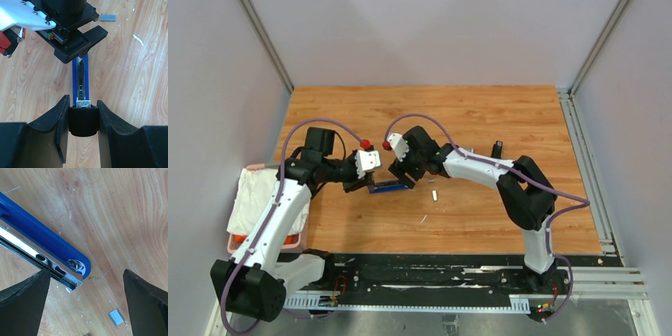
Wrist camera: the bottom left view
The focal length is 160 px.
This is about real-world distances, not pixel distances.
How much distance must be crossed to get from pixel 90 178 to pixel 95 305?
15.2 centimetres

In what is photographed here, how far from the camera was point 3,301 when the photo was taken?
8.0cm

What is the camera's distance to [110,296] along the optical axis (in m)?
0.202

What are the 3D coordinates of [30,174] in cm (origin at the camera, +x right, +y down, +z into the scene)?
(-5.9, -8.6, 18.3)

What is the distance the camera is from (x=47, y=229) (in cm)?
16.5

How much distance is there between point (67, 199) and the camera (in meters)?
0.186

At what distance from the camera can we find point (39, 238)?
0.161 metres

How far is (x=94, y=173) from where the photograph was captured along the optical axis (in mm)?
182

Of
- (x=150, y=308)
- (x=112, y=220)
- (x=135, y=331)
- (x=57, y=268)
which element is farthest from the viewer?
(x=112, y=220)

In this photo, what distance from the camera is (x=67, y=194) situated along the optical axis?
0.186m

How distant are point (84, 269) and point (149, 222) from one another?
0.308 feet

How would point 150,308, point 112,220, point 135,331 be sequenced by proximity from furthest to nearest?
point 112,220
point 135,331
point 150,308

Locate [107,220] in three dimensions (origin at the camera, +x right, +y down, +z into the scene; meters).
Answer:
(0.028, -0.037, 0.189)

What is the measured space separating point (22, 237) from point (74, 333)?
14.0 centimetres

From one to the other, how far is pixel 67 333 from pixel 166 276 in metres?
0.145

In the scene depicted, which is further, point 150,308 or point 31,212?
point 31,212

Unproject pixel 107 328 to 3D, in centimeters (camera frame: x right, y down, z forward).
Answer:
(3.1, 9.9, 20.9)

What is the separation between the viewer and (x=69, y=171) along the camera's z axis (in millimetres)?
182

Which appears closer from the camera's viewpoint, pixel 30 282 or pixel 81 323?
pixel 30 282

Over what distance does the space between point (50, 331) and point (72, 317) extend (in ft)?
0.112

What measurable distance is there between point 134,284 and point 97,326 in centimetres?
12.4

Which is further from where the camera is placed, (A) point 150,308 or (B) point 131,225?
(B) point 131,225

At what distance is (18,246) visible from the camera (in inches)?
5.67
